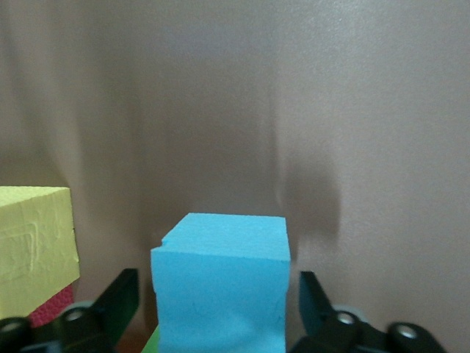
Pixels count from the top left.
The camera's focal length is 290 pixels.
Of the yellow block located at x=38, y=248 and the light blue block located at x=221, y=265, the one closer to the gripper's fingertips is the light blue block.
